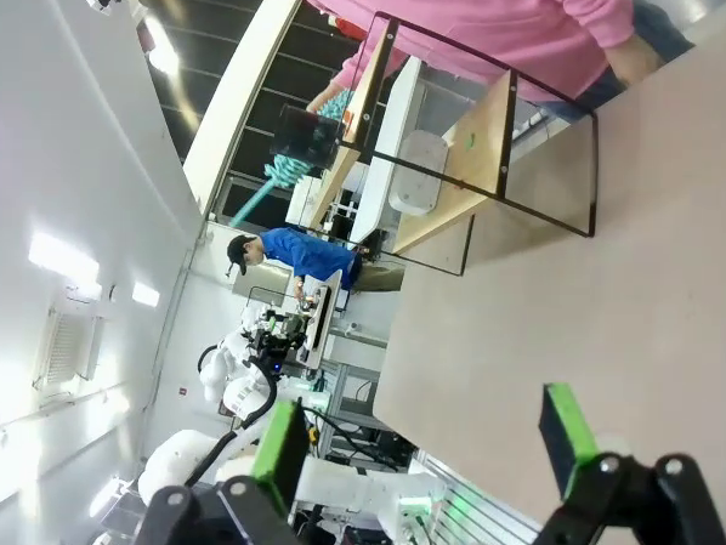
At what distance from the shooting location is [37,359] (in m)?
2.377

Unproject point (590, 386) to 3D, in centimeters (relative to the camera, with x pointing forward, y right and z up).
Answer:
(46.5, 26.9, -13.4)

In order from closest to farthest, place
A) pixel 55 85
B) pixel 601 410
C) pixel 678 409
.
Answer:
1. pixel 678 409
2. pixel 601 410
3. pixel 55 85

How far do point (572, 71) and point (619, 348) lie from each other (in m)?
0.481

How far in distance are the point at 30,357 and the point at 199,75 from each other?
4.428m

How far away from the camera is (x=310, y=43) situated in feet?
18.497

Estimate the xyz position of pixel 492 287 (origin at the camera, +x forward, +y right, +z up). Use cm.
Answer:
(77.8, 23.4, -2.6)

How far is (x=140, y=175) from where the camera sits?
10.711 feet

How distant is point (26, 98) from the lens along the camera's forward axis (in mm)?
1515

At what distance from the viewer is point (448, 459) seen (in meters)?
0.731

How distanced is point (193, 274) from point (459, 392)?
5.117m

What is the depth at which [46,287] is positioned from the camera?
233.7 cm

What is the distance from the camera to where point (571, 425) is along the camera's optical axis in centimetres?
10.2

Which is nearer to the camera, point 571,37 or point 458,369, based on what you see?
point 571,37

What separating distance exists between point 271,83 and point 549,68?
561.2 cm

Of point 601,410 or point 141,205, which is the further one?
point 141,205

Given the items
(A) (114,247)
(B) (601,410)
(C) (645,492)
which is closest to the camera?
(C) (645,492)

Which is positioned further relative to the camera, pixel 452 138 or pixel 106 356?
pixel 106 356

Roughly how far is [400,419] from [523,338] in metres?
0.476

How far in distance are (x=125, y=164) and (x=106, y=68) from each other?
0.989m

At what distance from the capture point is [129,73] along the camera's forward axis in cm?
236.2

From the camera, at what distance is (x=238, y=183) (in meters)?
5.485

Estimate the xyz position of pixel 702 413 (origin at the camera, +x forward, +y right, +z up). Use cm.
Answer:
(30.3, 30.8, -12.6)
